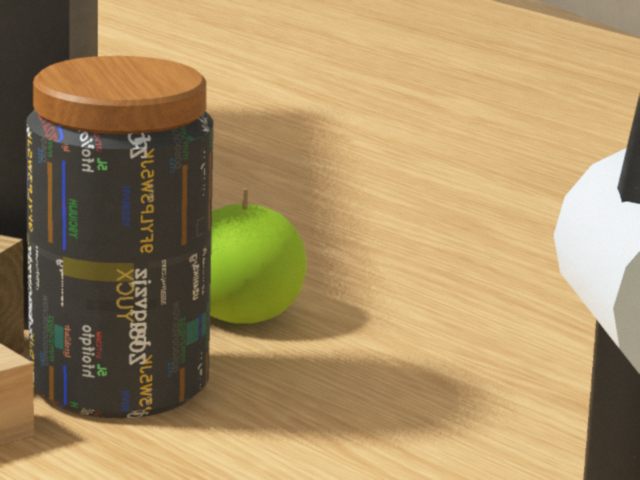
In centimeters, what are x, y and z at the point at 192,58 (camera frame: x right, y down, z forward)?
(-8.9, -12.7, 155.9)

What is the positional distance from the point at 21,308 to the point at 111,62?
0.132 m

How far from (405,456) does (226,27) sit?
738 millimetres

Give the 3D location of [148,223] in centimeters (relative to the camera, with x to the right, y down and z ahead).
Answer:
(-7.3, -0.7, 95.0)

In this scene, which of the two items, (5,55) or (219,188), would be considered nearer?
(5,55)

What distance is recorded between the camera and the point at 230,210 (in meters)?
1.082

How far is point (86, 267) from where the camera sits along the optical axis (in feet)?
3.135

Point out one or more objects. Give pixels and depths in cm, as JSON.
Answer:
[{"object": "jar", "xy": [119, 235], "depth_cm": 94.9}]

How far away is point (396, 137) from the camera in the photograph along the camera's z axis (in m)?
1.397

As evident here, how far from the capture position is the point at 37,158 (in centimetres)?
95.6

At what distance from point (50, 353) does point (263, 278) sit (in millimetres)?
129

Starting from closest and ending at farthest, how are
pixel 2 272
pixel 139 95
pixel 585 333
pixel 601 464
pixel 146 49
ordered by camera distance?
pixel 601 464, pixel 139 95, pixel 2 272, pixel 585 333, pixel 146 49

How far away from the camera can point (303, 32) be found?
1.637 meters

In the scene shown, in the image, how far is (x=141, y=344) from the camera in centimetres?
96.8

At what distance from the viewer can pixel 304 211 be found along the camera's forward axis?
125.7 centimetres

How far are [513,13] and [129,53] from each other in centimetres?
32.2

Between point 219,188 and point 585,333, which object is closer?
point 585,333

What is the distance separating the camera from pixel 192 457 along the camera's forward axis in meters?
0.949
